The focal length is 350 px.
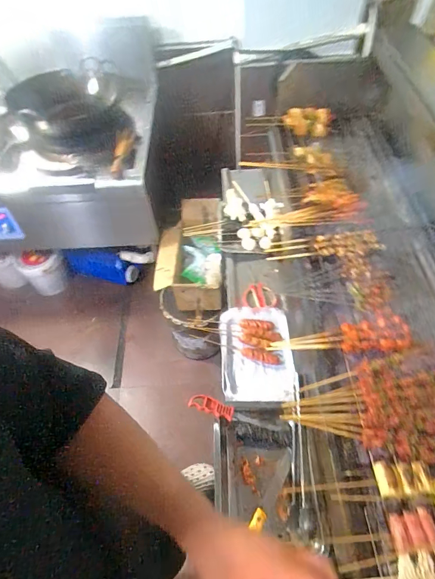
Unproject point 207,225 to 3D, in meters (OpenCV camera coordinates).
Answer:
(-0.032, -0.204, 1.198)

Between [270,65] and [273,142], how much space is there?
21.01 inches

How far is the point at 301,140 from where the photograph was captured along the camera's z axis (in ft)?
4.298

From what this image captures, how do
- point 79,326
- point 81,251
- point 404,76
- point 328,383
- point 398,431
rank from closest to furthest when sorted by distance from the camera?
point 398,431 → point 328,383 → point 404,76 → point 81,251 → point 79,326

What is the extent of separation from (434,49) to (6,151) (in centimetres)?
174.9

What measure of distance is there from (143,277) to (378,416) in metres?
1.645

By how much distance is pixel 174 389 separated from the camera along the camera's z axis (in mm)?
1575

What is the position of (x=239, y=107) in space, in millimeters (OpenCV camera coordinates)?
(120, -957, 2006)

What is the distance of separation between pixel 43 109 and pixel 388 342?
5.544 feet

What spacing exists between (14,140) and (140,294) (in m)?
0.927

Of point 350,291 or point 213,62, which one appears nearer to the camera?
point 350,291

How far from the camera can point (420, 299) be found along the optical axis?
0.763 m

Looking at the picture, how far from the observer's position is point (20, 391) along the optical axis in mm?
409

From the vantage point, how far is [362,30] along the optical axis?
1.590 metres

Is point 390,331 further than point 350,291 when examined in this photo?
No

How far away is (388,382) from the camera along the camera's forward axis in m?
0.615

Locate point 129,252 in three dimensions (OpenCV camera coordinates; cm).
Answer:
(-48.4, -19.0, 197.0)

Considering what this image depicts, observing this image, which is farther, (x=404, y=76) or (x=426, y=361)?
(x=404, y=76)

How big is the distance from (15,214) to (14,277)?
0.582 meters

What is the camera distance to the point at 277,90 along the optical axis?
1375 mm

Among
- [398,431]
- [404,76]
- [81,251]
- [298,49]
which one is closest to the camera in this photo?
[398,431]

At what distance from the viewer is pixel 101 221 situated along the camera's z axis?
4.980 ft

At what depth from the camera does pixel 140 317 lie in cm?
206.6
